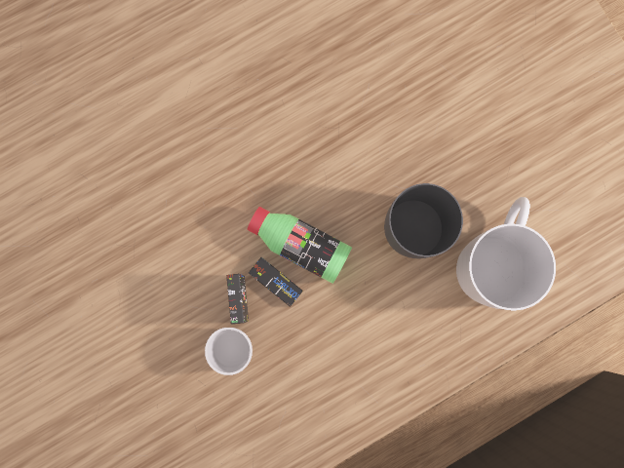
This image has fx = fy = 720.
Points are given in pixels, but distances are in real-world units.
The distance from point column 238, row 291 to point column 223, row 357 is 9.7cm.
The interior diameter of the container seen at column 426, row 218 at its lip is 7.4cm.
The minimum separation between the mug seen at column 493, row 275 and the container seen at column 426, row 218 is 1.8cm.
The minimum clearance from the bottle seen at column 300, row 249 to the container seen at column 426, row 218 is 4.0cm.
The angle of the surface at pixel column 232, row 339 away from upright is 90°.
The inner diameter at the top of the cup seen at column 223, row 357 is 4.6cm.
